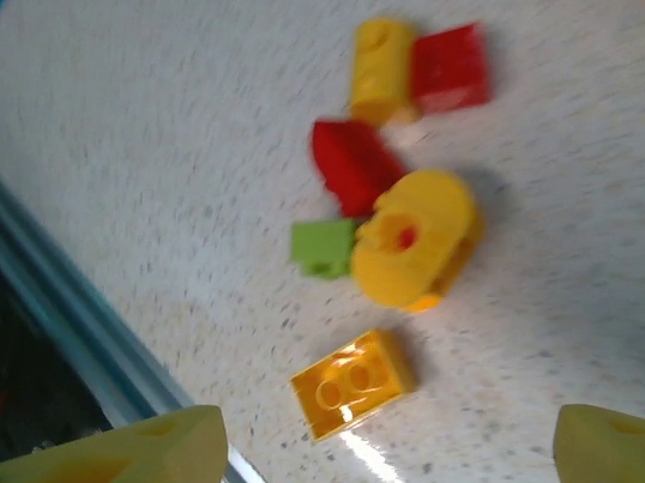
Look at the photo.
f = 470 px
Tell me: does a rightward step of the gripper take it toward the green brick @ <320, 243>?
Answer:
no
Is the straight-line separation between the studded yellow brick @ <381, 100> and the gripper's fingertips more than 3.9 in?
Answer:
yes
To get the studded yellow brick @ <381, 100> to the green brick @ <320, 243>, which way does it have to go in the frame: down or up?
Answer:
down
